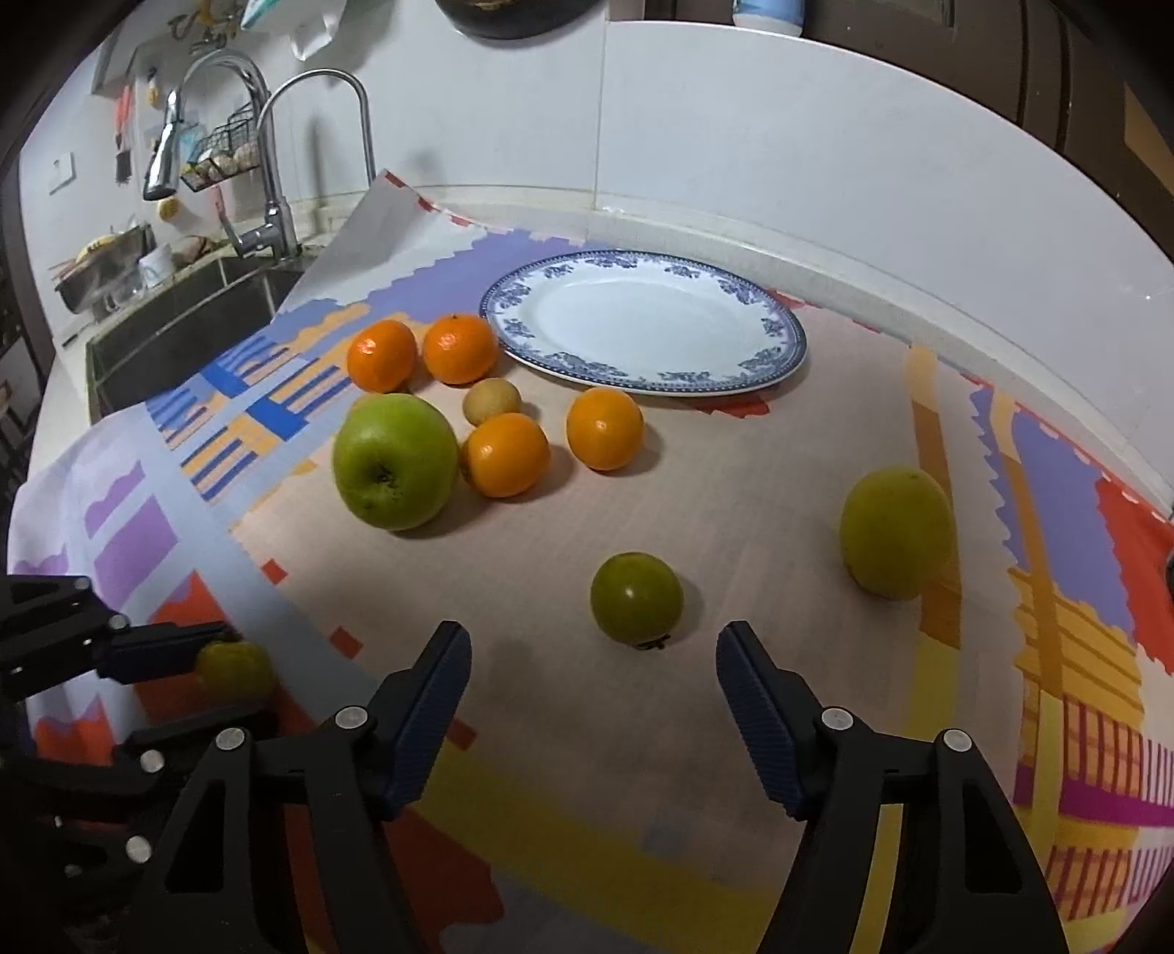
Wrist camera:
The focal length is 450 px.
Q: Which is closer to the camera if you compare the blue-rimmed white plate and the big green apple? Return JSON.
A: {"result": "big green apple"}
Q: what's the real distance the big green apple near (395, 461) to the larger yellow-green fruit near (896, 533)
In cm, please. Return JSON.
A: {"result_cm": 17.2}
Q: Which is nearer to us in this shot, the small dark-green fruit near (637, 599) or the small tan fruit near (492, 401)? Return JSON.
A: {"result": "small dark-green fruit"}
Q: What would you say the width of the small dark-green fruit near (637, 599) is (cm)? Return JSON.
A: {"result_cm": 2.9}
